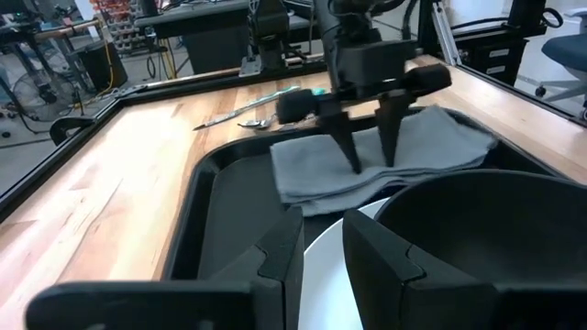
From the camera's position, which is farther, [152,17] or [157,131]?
[152,17]

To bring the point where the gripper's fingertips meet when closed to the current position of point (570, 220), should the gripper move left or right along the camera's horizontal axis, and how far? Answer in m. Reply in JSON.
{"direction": "right", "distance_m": 0.156}

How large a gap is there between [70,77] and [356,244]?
4394 millimetres

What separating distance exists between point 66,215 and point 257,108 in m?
0.344

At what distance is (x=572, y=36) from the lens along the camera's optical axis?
6.022ft

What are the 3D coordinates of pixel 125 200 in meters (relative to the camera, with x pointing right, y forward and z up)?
(-0.220, 0.380, -0.042)

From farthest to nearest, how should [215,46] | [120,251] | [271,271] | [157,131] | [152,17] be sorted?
[215,46] → [152,17] → [157,131] → [120,251] → [271,271]

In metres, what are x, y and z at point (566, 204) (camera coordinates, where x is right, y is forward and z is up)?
(0.163, 0.177, -0.022)

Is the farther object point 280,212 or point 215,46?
point 215,46

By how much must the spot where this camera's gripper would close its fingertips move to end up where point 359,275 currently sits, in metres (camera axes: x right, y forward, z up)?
(0.007, -0.028, -0.010)

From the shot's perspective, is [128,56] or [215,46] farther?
[128,56]

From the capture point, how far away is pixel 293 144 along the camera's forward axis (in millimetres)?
387

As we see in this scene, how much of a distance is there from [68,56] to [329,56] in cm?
416.6

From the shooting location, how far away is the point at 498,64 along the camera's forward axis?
0.719m

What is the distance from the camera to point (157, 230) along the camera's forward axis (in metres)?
0.324

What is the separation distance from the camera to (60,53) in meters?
3.410

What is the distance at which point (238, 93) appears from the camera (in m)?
0.663

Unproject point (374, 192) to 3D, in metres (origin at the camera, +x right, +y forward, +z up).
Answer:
(0.081, 0.305, -0.025)

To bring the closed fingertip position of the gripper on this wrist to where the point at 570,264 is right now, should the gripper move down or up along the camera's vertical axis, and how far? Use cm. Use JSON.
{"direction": "down", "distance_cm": 4.0}

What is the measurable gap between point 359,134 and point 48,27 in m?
4.500

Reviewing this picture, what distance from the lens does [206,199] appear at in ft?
1.132

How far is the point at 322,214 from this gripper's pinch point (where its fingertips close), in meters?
0.196

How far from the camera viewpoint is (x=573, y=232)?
7.07 inches

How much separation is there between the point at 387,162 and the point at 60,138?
609 millimetres

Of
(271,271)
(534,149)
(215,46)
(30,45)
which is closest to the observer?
(271,271)

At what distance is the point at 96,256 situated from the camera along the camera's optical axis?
11.91 inches

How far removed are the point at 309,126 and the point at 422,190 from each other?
25.6 cm
